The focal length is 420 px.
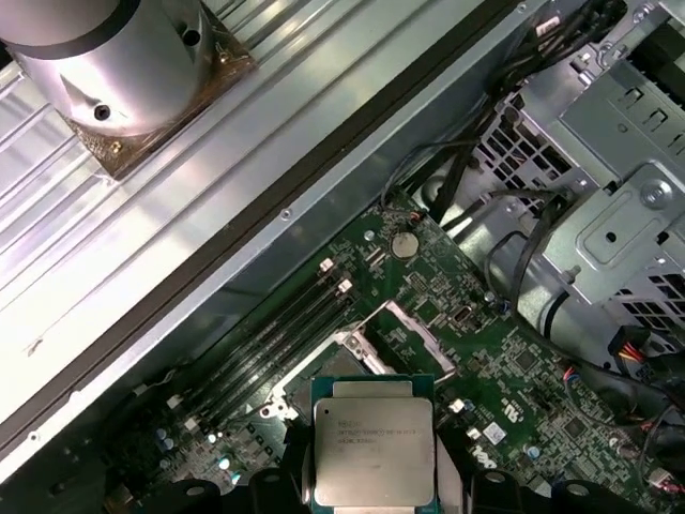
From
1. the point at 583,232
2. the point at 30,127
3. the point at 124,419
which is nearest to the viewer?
the point at 583,232

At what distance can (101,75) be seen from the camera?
0.976ft

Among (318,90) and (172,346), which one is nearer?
(172,346)

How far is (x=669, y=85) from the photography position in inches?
9.74

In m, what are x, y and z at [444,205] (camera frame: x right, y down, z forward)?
(0.081, -0.046, 0.337)

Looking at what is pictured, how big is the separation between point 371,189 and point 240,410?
18.9cm

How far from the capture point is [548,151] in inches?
10.19

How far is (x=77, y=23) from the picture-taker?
0.261m

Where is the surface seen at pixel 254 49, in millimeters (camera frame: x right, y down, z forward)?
(-78, -189, 373)

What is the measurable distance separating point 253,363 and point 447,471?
0.216m

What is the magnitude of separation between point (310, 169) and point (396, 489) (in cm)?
12.5

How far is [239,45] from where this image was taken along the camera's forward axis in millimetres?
363

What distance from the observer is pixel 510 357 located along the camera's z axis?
31.2 centimetres

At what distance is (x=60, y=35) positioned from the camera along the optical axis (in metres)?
0.263

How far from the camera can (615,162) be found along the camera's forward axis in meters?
0.243

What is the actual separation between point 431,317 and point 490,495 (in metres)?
0.221

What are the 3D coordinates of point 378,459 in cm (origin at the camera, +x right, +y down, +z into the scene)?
(1.2, 6.6, 14.1)

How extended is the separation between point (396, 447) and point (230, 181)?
0.916ft

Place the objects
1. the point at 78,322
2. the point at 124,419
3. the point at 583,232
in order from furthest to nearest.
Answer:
the point at 78,322 > the point at 124,419 > the point at 583,232

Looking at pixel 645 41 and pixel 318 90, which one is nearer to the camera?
pixel 645 41

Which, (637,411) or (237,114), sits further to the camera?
(237,114)

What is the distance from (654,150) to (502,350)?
160 mm

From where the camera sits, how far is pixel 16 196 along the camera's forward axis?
0.371 m
